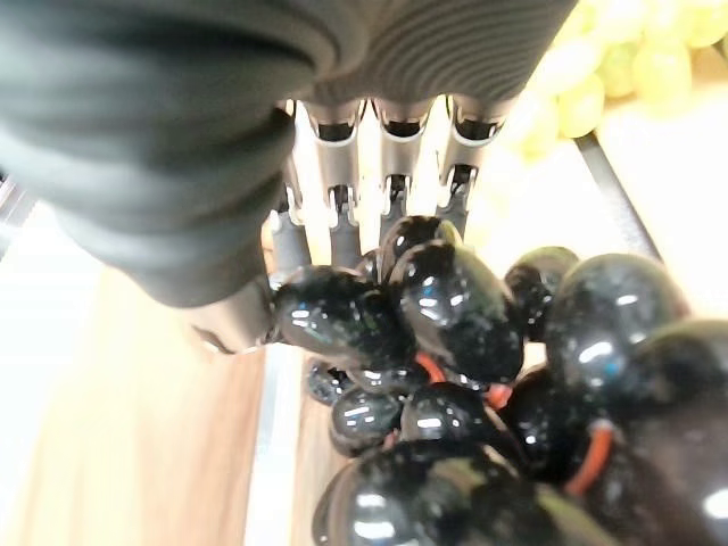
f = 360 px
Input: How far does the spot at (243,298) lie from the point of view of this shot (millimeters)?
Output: 76 millimeters
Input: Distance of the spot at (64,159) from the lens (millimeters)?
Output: 45 millimeters
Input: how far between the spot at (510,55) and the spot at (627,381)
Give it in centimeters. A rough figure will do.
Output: 7 centimeters
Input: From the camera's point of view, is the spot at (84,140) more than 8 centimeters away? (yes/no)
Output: no
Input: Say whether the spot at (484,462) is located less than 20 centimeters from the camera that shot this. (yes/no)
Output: yes
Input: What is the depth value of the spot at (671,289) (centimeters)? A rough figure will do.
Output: 7 centimeters
